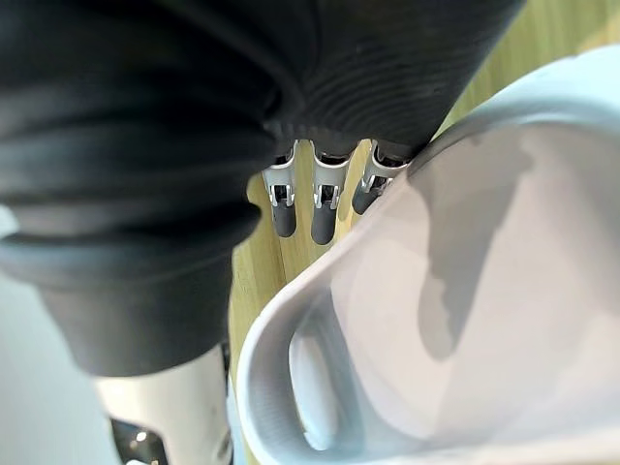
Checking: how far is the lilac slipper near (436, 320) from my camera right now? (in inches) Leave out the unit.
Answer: 5.7
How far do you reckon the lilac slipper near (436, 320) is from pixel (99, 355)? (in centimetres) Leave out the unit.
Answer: 13.9
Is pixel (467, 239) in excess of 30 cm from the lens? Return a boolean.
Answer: false
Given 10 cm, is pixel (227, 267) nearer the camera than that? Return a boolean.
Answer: true
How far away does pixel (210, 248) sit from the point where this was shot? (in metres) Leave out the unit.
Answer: 0.053
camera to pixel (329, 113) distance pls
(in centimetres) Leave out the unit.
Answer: 6.7
